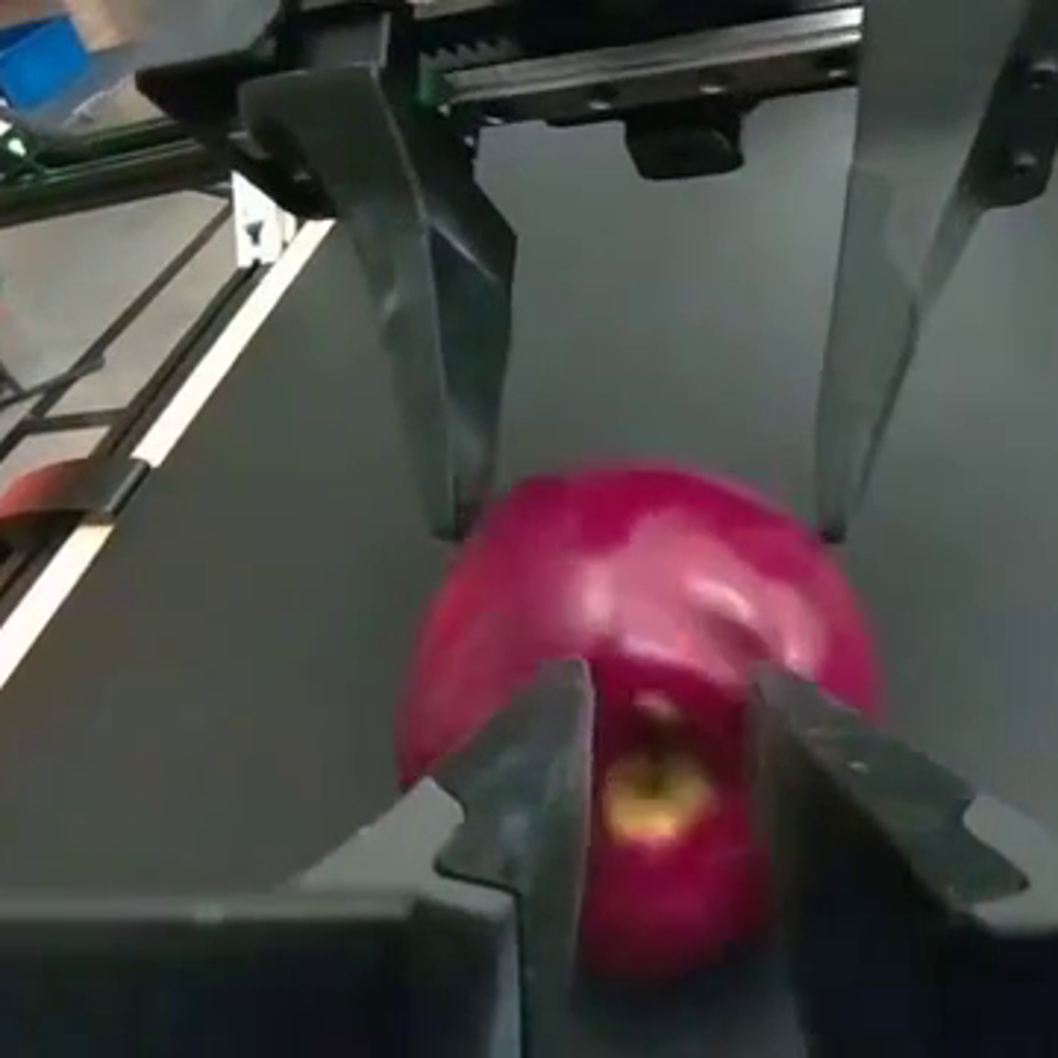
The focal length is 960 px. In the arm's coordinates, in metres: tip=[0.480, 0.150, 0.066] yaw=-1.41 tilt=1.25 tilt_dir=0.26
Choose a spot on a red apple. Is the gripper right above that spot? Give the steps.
Red apple: pixel (636, 571)
Going straight down, the gripper lands at: (714, 791)
Gap right in the image ≈ -0.004 m
Gap up in the image ≈ 0.020 m
Image right, in the arm's axes = (cos(yaw), sin(yaw)) = (cos(-1.41), sin(-1.41)) = (0.160, -0.987)
Image up, in the arm's axes = (-sin(yaw), cos(yaw)) = (0.987, 0.160)
Move = gap right × image right + gap up × image up = -0.004 × (0.160, -0.987) + 0.020 × (0.987, 0.160) = (0.019, 0.007) m
New position = tip + move = (0.480, 0.150) + (0.019, 0.007) = (0.499, 0.157) m
Distance to move = √(0.019² + 0.007²) = 0.02025 m
Lined up (within 0.02 m)? 0.02025 ≥ 0.02, so no
